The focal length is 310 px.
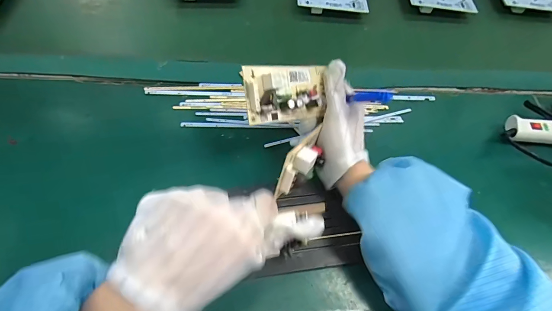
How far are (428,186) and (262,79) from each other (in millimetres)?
183

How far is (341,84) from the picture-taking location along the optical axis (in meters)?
0.33

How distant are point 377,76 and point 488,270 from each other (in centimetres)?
48.7

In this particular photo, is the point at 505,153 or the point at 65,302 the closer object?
the point at 65,302

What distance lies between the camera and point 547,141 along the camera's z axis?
0.41 meters

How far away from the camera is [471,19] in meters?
0.55

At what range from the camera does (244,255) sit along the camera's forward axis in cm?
19.6

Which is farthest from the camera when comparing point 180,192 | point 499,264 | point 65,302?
point 499,264

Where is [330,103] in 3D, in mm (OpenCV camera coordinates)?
(58, -56, 327)

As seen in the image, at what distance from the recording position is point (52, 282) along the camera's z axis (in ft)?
0.56

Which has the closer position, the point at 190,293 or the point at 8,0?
the point at 190,293

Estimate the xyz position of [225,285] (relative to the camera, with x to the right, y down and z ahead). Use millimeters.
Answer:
(-32, 81, 192)

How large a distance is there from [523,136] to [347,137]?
0.27 metres

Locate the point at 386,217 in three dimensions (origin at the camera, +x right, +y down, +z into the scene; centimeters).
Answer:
(10.1, 5.7, 28.0)

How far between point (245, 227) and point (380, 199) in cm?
14.2

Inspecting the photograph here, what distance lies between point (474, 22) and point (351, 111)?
40.9 cm

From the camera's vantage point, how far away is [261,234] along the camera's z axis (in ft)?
0.67

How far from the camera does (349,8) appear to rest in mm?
520

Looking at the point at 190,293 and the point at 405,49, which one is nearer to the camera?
the point at 190,293

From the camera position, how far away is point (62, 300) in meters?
0.17

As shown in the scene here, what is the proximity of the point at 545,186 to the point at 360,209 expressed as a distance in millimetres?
284

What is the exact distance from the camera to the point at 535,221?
399 mm

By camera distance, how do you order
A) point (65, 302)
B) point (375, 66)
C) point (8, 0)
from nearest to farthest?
point (65, 302), point (8, 0), point (375, 66)
